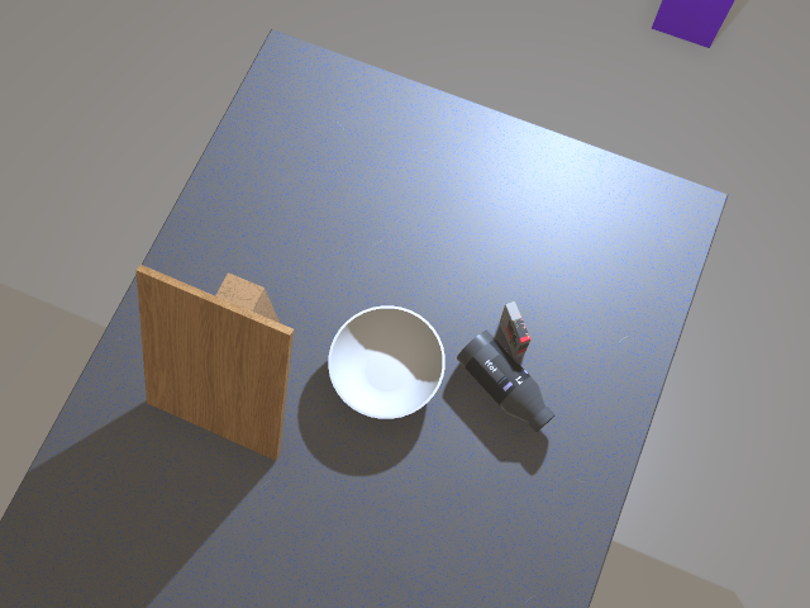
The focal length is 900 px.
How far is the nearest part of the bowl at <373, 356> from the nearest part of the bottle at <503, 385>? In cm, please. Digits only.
2
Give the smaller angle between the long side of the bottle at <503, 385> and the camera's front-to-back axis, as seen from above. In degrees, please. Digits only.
40
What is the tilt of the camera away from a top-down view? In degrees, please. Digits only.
19
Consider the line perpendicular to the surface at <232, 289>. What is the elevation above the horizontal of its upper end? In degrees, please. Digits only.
90
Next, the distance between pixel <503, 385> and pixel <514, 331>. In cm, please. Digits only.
6
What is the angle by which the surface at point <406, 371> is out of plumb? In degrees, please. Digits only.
89
